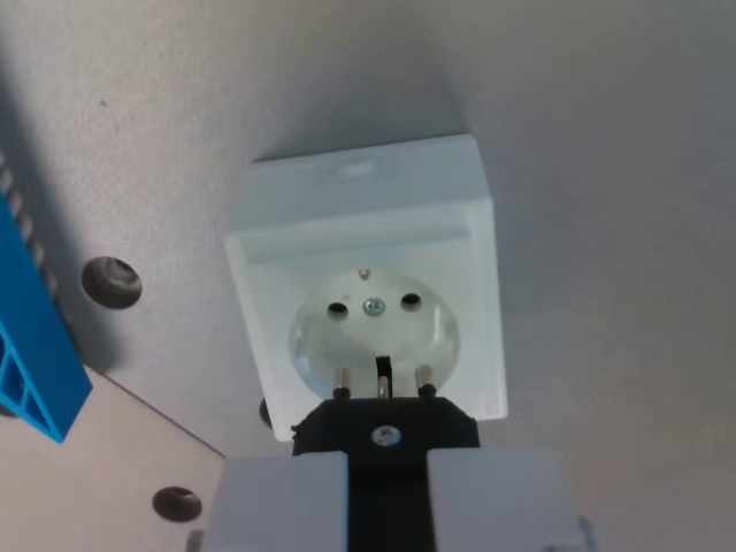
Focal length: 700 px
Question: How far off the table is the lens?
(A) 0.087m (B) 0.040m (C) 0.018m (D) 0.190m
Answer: D

